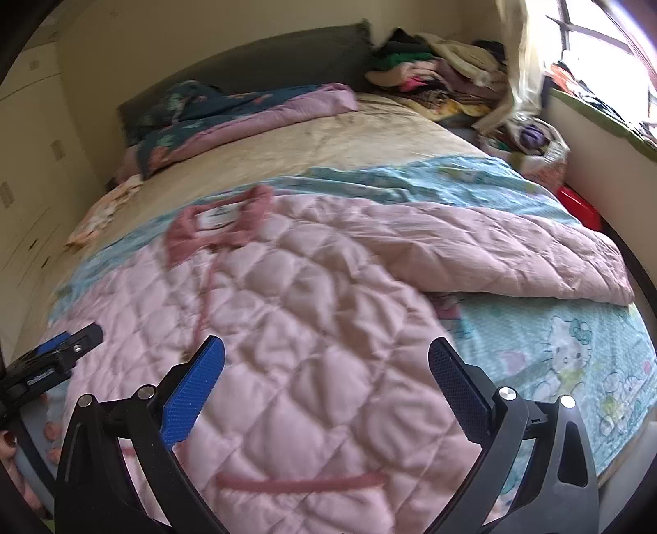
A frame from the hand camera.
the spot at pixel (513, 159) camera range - 96.2 centimetres.
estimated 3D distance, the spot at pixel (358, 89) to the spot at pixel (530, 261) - 183.9 centimetres.
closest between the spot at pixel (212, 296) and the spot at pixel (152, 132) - The spot at pixel (212, 296).
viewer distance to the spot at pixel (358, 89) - 151.5 centimetres.
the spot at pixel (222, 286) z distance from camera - 31.2 centimetres.
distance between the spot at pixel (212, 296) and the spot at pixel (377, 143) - 61.3 centimetres.
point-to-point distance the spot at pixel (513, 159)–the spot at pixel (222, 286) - 142.6 centimetres.
